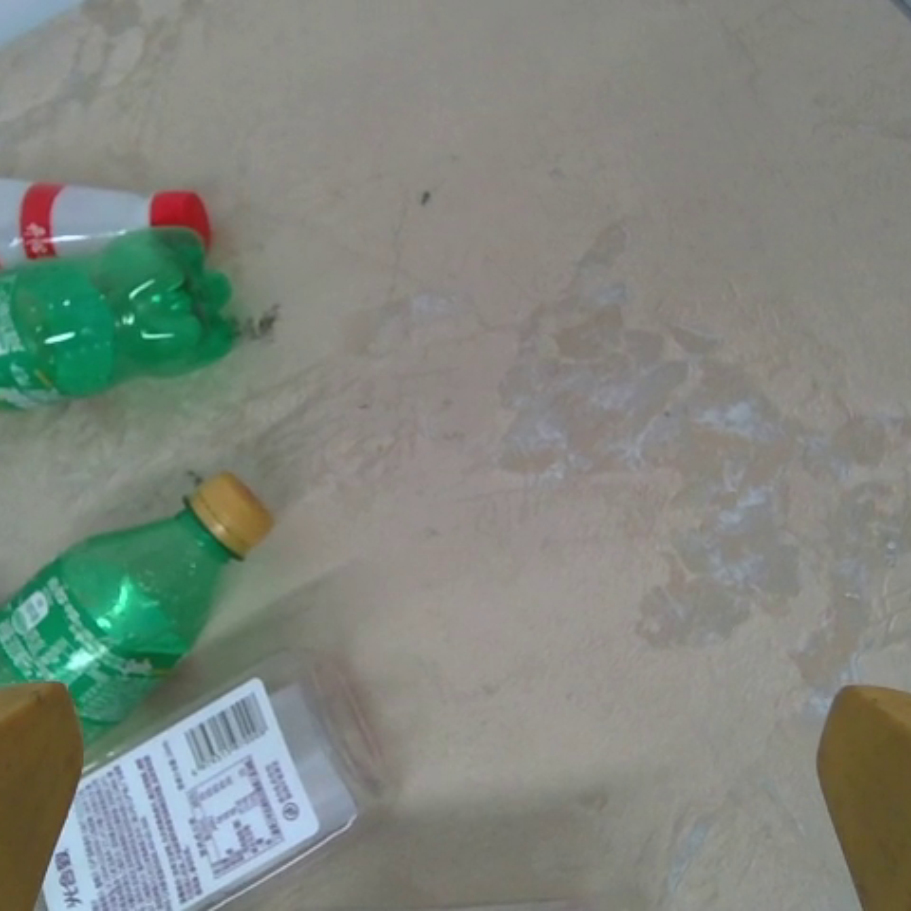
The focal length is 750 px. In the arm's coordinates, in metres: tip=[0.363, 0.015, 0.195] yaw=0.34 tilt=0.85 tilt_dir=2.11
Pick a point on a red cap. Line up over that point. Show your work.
Red cap: pixel (175, 207)
Going straight down, the gripper lands at: (567, 729)
Error right in the picture ≈ -0.160 m
Error up in the picture ≈ 0.222 m
Picture right, in the arm's axes = (cos(yaw), sin(yaw)) = (cos(0.34), sin(0.34)) = (0.943, 0.333)
Picture up, in the arm's axes = (-sin(yaw), cos(yaw)) = (-0.333, 0.943)
Move = error right × picture right + error up × picture up = -0.160 × (0.943, 0.333) + 0.222 × (-0.333, 0.943) = (-0.225, 0.156) m
Target = tip + move = (0.363, 0.015) + (-0.225, 0.156) = (0.138, 0.171) m
Distance to move = √((-0.225)² + 0.156²) = 0.274 m
Lined up before moving (within 0.02 m)? 0.274 ≥ 0.02, so no
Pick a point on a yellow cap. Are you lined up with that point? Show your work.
Yellow cap: pixel (223, 501)
Going straight down, the gripper lands at: (567, 729)
Error right in the picture ≈ -0.114 m
Error up in the picture ≈ 0.076 m
Picture right, in the arm's axes = (cos(yaw), sin(yaw)) = (cos(0.34), sin(0.34)) = (0.943, 0.333)
Picture up, in the arm's axes = (-sin(yaw), cos(yaw)) = (-0.333, 0.943)
Move = error right × picture right + error up × picture up = -0.114 × (0.943, 0.333) + 0.076 × (-0.333, 0.943) = (-0.133, 0.034) m
Target = tip + move = (0.363, 0.015) + (-0.133, 0.034) = (0.230, 0.049) m
Distance to move = √((-0.133)² + 0.034²) = 0.137 m
Lined up (within 0.02 m)? 0.137 ≥ 0.02, so no
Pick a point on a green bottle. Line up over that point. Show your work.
Green bottle: pixel (44, 331)
Going straight down, the gripper lands at: (567, 729)
Error right in the picture ≈ -0.192 m
Error up in the picture ≈ 0.149 m
Picture right, in the arm's axes = (cos(yaw), sin(yaw)) = (cos(0.34), sin(0.34)) = (0.943, 0.333)
Picture up, in the arm's axes = (-sin(yaw), cos(yaw)) = (-0.333, 0.943)
Move = error right × picture right + error up × picture up = -0.192 × (0.943, 0.333) + 0.149 × (-0.333, 0.943) = (-0.231, 0.077) m
Target = tip + move = (0.363, 0.015) + (-0.231, 0.077) = (0.132, 0.092) m
Distance to move = √((-0.231)² + 0.077²) = 0.243 m
Lined up before moving (within 0.02 m)? 0.243 ≥ 0.02, so no
